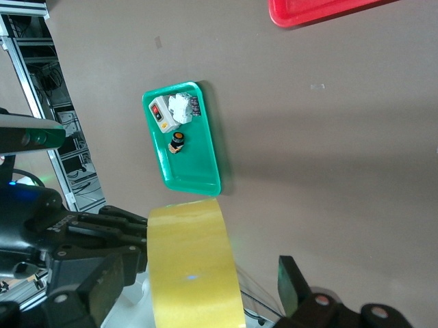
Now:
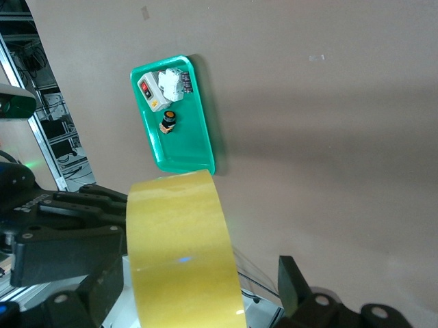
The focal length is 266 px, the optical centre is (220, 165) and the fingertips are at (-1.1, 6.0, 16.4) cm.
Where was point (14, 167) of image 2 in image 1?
[47, 192]
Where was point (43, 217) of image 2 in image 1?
[71, 236]
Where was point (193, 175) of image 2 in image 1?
[202, 203]
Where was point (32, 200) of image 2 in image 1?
[60, 221]
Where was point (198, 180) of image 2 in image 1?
[207, 208]
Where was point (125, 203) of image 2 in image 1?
[144, 227]
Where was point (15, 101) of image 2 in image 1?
[51, 134]
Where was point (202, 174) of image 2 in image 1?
[210, 202]
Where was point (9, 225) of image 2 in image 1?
[44, 244]
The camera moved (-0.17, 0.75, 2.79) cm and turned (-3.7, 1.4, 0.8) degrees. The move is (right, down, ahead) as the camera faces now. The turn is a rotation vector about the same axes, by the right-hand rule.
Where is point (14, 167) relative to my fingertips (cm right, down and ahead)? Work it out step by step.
Same point in image 1: (47, 192)
Lens distortion: small
With the camera's turn undone = (47, 192) rotated by (3.7, -1.4, -0.8) degrees = (39, 178)
Parallax in x = 39 − 14 = 25 px
Pixels from centre = 39 − 220 = -181 px
Depth = (focal length × move right − pixels from centre × move ahead) ÷ parallax = (266 × (-0.17) − (-181) × 2.79) ÷ 25 = (-45.22 − (-504.99)) ÷ 25 = 459.77 ÷ 25 = 18.4 cm
Right of the camera ≈ -14.5 cm
Down from the camera ≈ 0.2 cm
From the fingertips = (right, down, depth) − fingertips = (-14.5, 0.2, 18.4) − (-1.1, 6.0, 16.4) = (-13.4, -5.8, 2.0) cm
Between the fingers? no
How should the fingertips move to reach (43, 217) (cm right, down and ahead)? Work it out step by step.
Same point in image 1: (71, 236)
Lens distortion: small
With the camera's turn undone = (71, 236) rotated by (3.7, -1.4, -0.8) degrees = (66, 221)
Parallax in x = 66 − 43 = 23 px
Pixels from centre = 66 − 220 = -154 px
Depth = (focal length × move right − pixels from centre × move ahead) ÷ parallax = (266 × (-0.17) − (-154) × 2.79) ÷ 23 = (-45.22 − (-429.66)) ÷ 23 = 384.44 ÷ 23 = 16.7 cm
Right of the camera ≈ -11.3 cm
Down from the camera ≈ 3.4 cm
From the fingertips = (right, down, depth) − fingertips = (-11.3, 3.4, 16.7) − (-1.1, 6.0, 16.4) = (-10.2, -2.6, 0.3) cm
Between the fingers? no
